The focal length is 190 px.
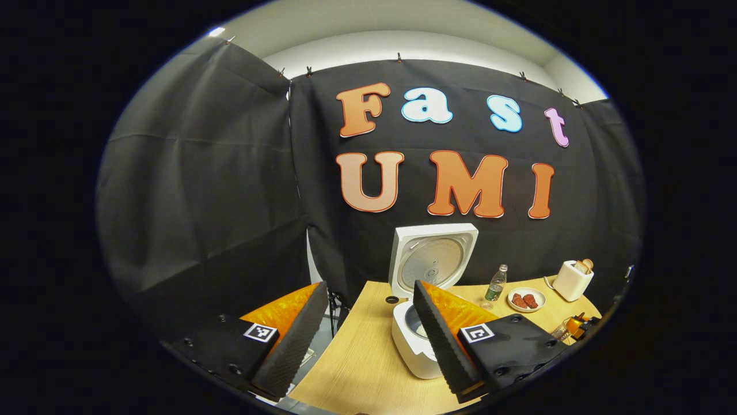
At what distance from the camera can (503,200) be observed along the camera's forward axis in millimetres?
666

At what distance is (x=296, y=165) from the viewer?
920 mm

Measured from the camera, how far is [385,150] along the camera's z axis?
2.578 feet

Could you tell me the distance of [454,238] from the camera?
1.383 feet

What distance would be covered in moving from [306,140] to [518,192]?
1106 mm

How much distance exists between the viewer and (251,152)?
2.007 feet

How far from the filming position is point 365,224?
898 millimetres

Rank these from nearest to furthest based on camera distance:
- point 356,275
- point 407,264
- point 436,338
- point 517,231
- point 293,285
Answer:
1. point 436,338
2. point 407,264
3. point 517,231
4. point 293,285
5. point 356,275

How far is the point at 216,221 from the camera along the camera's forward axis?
0.439 meters

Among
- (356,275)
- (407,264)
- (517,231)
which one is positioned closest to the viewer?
(407,264)

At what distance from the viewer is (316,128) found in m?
0.887

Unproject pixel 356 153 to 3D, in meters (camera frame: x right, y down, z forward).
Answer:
(-0.056, -0.295, 0.832)

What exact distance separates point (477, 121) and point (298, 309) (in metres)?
0.928

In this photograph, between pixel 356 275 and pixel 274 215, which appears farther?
pixel 356 275

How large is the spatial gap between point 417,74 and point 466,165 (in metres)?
0.588

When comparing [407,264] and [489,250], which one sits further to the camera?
[489,250]

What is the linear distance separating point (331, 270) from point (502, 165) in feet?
3.617

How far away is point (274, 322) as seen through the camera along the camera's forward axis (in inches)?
3.08

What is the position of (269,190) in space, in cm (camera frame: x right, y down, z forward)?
(-43.7, -9.0, 72.2)

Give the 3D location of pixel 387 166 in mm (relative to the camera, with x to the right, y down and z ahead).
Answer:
(85, -210, 793)

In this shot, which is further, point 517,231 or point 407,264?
point 517,231

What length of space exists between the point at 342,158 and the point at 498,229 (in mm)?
845

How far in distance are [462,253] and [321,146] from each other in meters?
0.858
